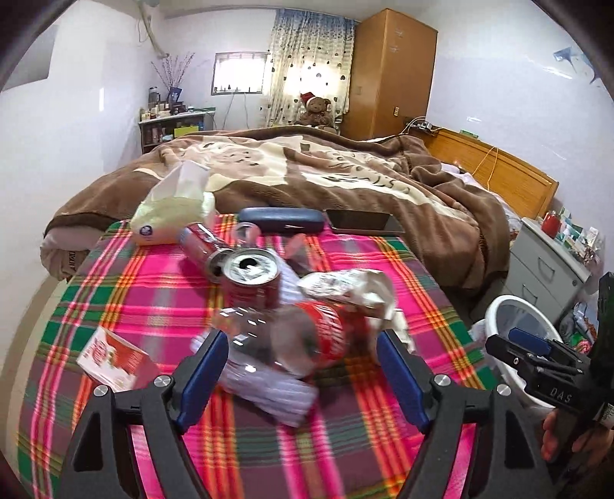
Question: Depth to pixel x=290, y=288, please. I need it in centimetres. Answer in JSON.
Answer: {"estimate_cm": 25.3}

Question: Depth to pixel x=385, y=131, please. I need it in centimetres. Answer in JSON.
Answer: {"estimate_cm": 171.4}

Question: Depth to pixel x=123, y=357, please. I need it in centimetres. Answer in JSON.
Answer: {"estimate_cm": 14.8}

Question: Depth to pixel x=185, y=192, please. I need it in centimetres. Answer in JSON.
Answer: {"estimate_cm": 32.5}

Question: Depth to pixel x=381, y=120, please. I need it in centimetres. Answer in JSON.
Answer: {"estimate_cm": 165.5}

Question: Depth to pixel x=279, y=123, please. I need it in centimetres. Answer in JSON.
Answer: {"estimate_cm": 220.6}

